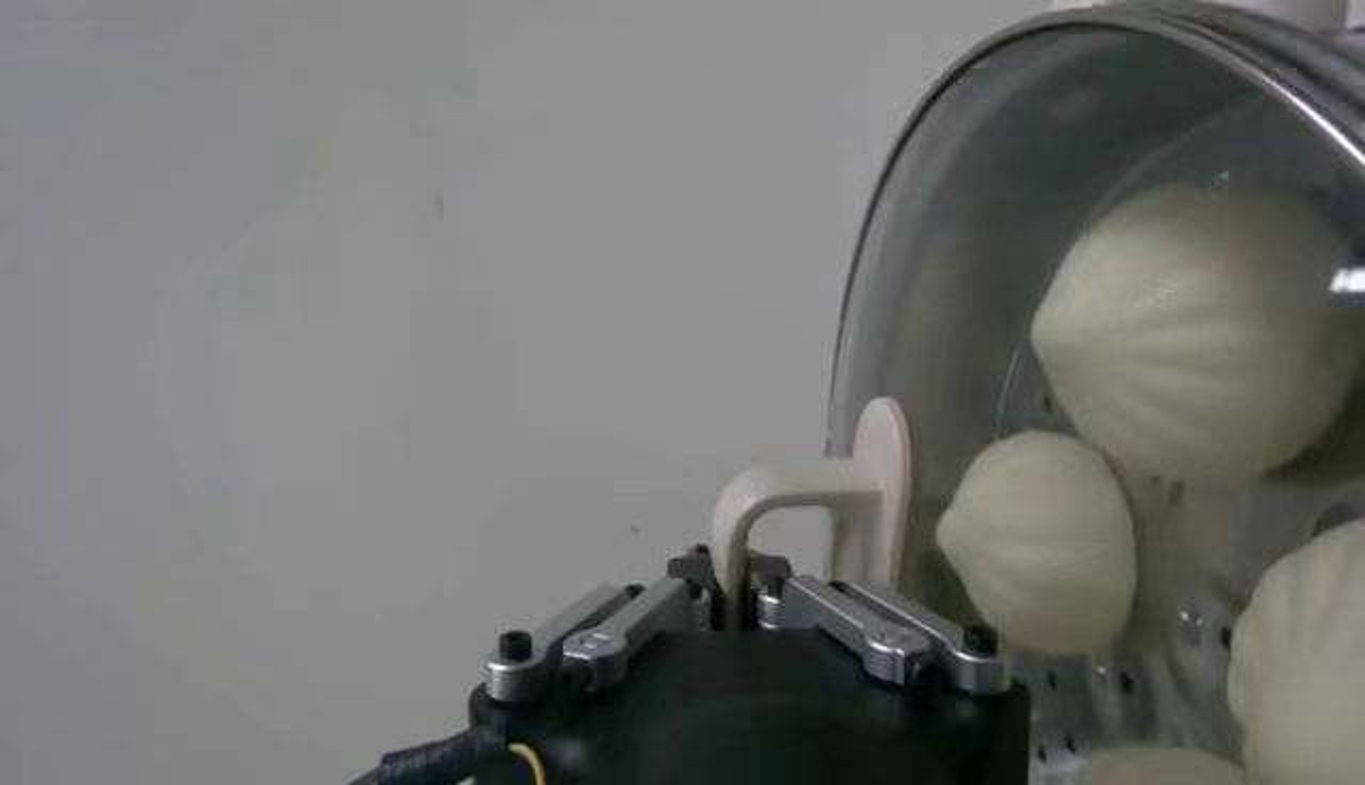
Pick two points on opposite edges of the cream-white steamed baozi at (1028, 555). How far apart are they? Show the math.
Physical span: about 6.1 cm
Edge pixels: (969, 592), (1125, 498)
Apparent span = sqrt((1125 - 969)^2 + (592 - 498)^2) = 182 px
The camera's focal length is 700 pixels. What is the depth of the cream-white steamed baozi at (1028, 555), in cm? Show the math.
Depth = focal length * physical span / apparent span = 700 * 6.1 / 182 = 23.5 cm
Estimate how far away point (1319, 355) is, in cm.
16.7
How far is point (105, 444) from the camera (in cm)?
50.8
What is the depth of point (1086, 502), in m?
0.228
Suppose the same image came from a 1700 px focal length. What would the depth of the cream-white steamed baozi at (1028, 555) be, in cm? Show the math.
Depth = focal length * physical span / apparent span = 1700 * 6.1 / 182 = 57.0 cm
